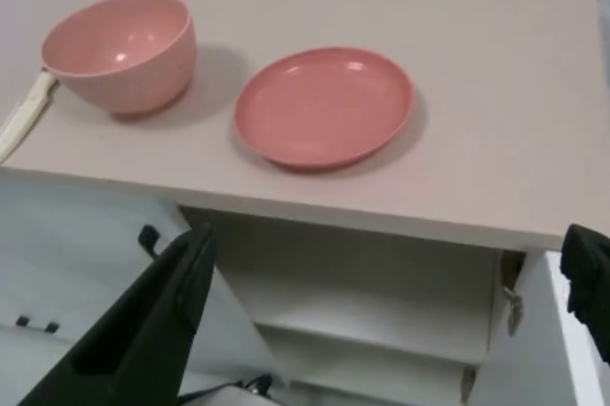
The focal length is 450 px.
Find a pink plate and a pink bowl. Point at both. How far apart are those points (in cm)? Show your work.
Pink plate: pixel (325, 104), depth ~ 44.3 cm
Pink bowl: pixel (121, 47), depth ~ 48.8 cm
Gap across the image ~ 23.8 cm
Depth gap = 48.8 - 44.3 = 4.5 cm
Distance = sqrt(gap across the image**2 + depth gap**2) = sqrt(23.8**2 + 4.5**2) = 24.2 cm
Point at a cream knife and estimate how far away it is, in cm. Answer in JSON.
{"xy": [25, 112], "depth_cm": 47.9}
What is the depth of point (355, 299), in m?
0.718
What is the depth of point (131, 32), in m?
0.485
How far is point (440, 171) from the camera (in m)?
0.382
